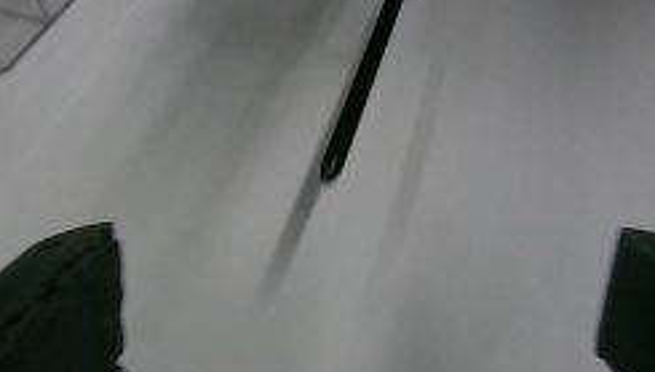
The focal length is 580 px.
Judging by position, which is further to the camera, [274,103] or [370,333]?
[274,103]

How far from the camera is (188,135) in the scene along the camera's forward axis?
26.1 cm

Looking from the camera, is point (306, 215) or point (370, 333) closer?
point (370, 333)

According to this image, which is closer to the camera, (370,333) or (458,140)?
(370,333)

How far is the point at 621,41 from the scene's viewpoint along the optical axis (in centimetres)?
29.4

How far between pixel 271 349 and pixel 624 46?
0.22 meters

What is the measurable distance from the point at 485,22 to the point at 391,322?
0.571ft

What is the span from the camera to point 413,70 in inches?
11.17

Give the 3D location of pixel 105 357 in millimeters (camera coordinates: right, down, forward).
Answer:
(-32, 25, 81)

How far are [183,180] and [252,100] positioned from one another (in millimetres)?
54

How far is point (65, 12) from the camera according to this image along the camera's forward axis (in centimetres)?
31.9

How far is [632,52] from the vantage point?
289 mm

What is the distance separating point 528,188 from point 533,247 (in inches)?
1.11

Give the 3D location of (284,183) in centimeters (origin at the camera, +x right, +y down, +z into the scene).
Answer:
(-1.8, -0.1, 24.3)

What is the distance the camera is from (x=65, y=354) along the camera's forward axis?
0.07 meters

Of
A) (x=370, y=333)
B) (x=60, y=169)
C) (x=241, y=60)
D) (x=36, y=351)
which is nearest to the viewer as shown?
(x=36, y=351)

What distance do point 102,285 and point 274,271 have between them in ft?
0.45

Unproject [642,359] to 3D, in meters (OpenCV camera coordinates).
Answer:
(0.045, 0.025, 0.082)

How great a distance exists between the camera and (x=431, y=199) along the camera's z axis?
23.7cm

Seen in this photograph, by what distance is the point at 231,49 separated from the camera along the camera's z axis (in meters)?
0.30

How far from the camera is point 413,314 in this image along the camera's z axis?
0.21m

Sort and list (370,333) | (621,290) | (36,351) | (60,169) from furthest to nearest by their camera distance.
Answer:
(60,169), (370,333), (621,290), (36,351)
